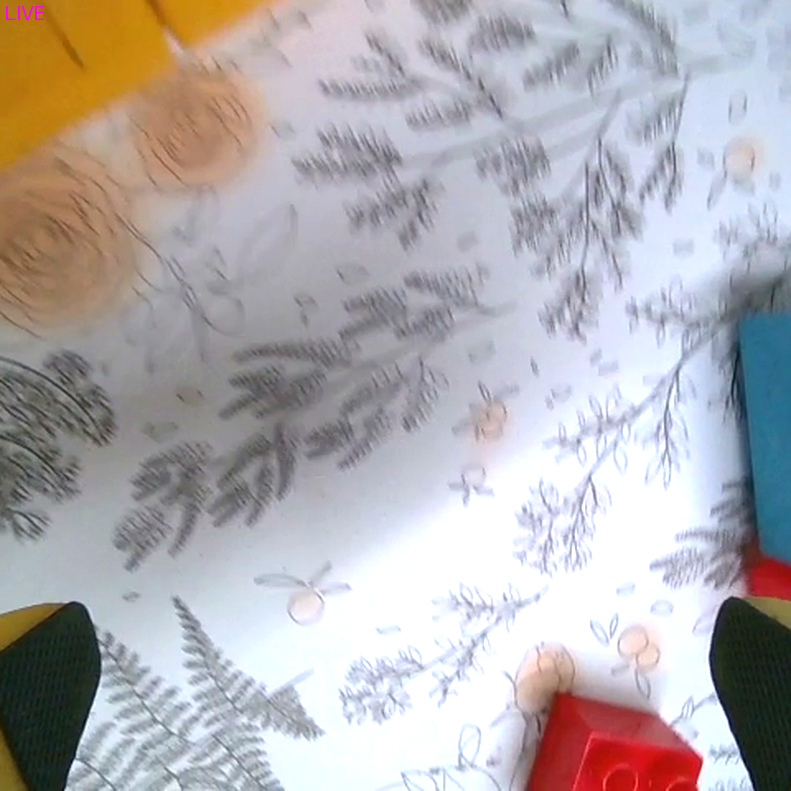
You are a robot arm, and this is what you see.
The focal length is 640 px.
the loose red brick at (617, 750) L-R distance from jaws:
Right: 52 mm.
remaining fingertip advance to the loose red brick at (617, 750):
30 mm.
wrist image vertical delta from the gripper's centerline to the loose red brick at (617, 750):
Down: 70 mm.
